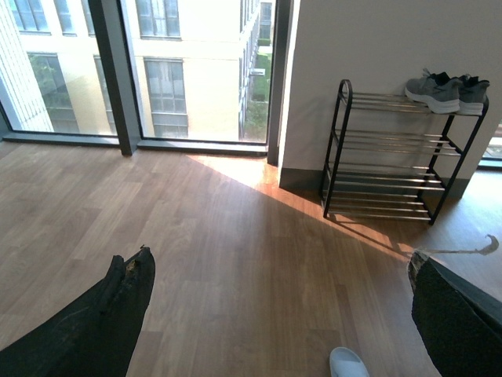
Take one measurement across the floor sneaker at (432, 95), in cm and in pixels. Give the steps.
Real span ≈ 11.5 cm
Endpoints: (430, 109), (436, 74)
Span in pixels = √((436 - 430)² + (109 - 74)²) = 36 px
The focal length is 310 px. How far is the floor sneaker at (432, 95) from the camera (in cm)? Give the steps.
Depth = focal length · real span / span in pixels = 310 · 11.5 / 36 = 99.0 cm
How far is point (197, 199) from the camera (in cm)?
133.9
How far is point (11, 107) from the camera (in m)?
1.803
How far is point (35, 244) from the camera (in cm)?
110.5
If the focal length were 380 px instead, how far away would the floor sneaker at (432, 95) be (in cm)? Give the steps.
Depth = focal length · real span / span in pixels = 380 · 11.5 / 36 = 121.4 cm
